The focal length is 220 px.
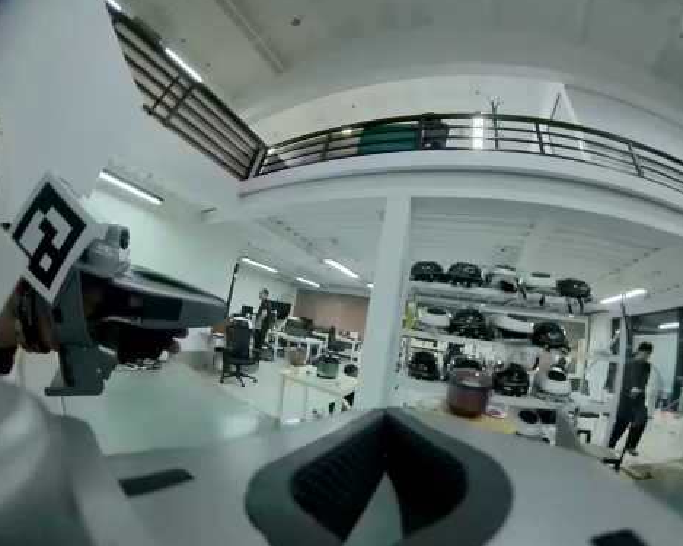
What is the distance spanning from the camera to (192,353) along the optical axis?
365.1 cm

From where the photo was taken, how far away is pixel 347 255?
4760mm

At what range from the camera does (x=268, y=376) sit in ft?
14.400

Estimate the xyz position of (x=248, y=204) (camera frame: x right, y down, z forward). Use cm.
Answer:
(-130.2, -94.8, 302.8)

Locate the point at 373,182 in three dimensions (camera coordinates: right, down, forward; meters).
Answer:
(0.295, -0.906, 2.131)

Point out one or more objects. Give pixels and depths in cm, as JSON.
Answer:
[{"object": "cooker", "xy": [471, 390], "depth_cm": 89.3}]

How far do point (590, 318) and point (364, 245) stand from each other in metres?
3.520

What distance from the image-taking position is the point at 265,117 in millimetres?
4291

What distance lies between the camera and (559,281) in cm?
126.8

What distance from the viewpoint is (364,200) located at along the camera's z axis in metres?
2.165

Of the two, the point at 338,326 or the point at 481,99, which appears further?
the point at 338,326

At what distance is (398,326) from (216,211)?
355.4 cm

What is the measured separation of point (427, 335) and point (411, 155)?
166.1 centimetres

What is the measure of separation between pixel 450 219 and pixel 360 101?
124.72 inches

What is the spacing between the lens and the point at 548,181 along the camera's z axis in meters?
1.340

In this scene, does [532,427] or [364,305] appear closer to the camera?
[532,427]

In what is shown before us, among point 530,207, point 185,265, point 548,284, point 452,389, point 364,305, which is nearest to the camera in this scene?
point 452,389

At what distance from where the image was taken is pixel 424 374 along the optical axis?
1.642 meters
